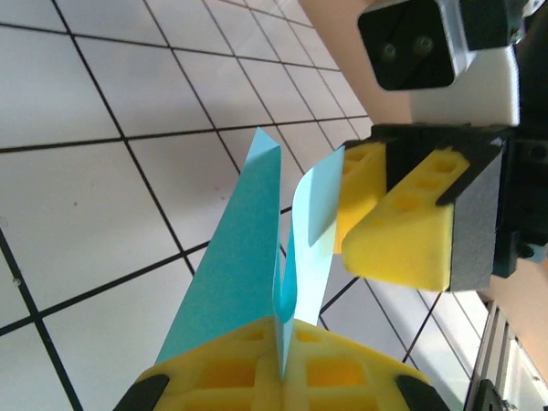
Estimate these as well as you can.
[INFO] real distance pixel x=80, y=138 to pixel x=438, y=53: 229 mm
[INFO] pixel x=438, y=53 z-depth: 154 mm
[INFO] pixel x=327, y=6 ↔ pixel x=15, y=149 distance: 667 mm
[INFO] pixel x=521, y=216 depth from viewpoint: 160 mm
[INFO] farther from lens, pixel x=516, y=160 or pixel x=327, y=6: pixel x=327, y=6
